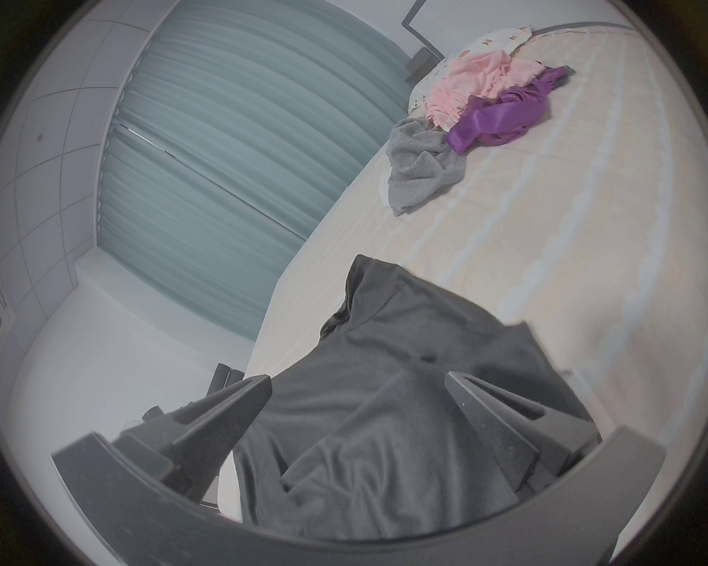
The distance from the surface at (x=363, y=320) to the surface at (x=403, y=189) is twenty-three centimetres.
From the viewpoint of this photo, the surface at (x=291, y=405) is twenty-nine centimetres away.
The estimated depth of the surface at (x=361, y=108) from the camera is one hundred seven centimetres.
The surface at (x=403, y=189) is more remote from the camera than the surface at (x=457, y=192) by seven centimetres.
The depth of the surface at (x=273, y=136) is one hundred twelve centimetres.
The distance from the surface at (x=273, y=136) to the surface at (x=291, y=405) is one hundred sixty centimetres.
When the surface at (x=193, y=309) and the surface at (x=363, y=320) are compared by camera distance, the farther is the surface at (x=193, y=309).
The straight-line distance between the surface at (x=361, y=108) and the surface at (x=457, y=192) is one hundred forty centimetres.
